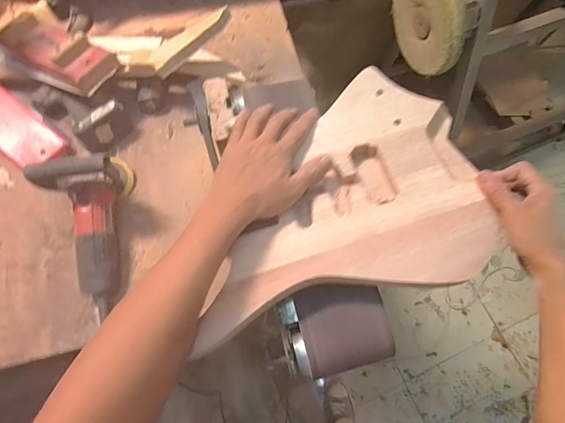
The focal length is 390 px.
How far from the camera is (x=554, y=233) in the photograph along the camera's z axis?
0.390m

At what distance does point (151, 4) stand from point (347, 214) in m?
0.907

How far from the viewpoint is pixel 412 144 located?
47.9cm

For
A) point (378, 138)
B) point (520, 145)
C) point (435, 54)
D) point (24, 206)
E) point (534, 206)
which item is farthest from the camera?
point (520, 145)

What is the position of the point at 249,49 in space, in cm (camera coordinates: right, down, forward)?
(-7.5, -39.2, 95.6)

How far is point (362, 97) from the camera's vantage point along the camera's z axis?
509 mm

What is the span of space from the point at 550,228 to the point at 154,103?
78.3cm

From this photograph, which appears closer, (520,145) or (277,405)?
(277,405)

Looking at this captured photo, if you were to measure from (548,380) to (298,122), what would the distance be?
0.383 m

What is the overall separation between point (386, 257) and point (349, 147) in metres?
0.145

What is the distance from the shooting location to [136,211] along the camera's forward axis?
2.603 ft

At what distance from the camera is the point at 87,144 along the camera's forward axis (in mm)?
806

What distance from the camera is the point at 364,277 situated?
0.418 meters

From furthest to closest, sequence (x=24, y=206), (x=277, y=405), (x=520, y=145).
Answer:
(x=520, y=145), (x=277, y=405), (x=24, y=206)

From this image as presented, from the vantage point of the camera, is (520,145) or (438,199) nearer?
(438,199)

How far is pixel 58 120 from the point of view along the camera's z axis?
87.9 cm

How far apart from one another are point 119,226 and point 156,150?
0.183 m

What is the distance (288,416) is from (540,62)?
1917 millimetres

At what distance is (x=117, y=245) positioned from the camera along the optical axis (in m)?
0.743

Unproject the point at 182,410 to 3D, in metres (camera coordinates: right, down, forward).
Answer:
(-0.295, 0.598, 1.201)

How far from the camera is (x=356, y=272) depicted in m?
0.418

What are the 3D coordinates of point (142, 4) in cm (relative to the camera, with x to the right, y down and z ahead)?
(-35.7, -53.6, 105.4)

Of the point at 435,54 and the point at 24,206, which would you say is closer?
the point at 24,206
